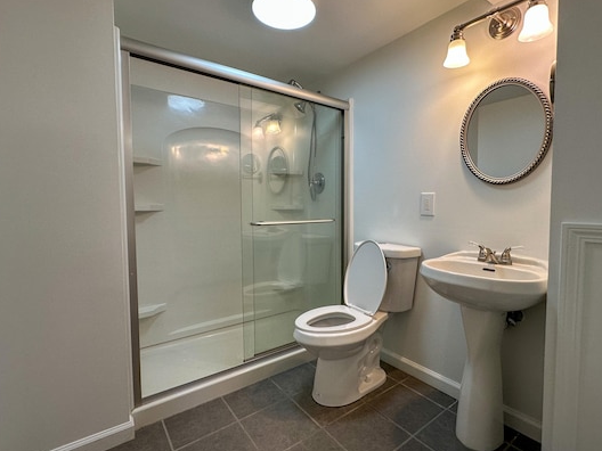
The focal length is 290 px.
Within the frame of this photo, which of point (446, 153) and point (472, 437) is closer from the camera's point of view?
point (472, 437)

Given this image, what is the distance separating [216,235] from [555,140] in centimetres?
230

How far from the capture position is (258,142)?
2.21 metres

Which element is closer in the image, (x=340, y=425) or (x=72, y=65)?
(x=72, y=65)

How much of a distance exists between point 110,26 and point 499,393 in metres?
2.36

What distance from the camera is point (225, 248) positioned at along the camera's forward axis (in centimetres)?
260

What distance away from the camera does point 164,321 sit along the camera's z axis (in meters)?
2.36

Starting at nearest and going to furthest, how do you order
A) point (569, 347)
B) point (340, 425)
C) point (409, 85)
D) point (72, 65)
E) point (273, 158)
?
point (569, 347) < point (72, 65) < point (340, 425) < point (409, 85) < point (273, 158)

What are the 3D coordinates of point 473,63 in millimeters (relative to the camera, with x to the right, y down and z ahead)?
(903, -847, 1455)

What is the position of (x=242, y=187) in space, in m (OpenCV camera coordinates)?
(-0.44, -0.30, 2.28)

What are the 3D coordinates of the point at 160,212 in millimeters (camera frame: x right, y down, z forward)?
(-1068, -105, 2337)

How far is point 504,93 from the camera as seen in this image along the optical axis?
53.1 inches

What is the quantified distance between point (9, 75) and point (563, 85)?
199 cm

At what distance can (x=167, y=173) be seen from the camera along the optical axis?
2.34m

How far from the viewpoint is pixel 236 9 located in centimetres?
162

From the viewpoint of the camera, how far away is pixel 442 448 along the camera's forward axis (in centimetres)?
129

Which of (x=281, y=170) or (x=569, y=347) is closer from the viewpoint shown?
(x=569, y=347)

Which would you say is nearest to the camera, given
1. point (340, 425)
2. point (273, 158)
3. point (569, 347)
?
point (569, 347)

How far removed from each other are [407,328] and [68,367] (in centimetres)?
176

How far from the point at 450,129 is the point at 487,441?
1526mm

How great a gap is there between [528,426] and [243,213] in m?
2.02

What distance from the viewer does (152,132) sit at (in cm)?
225

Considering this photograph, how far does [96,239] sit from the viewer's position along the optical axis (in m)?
1.33
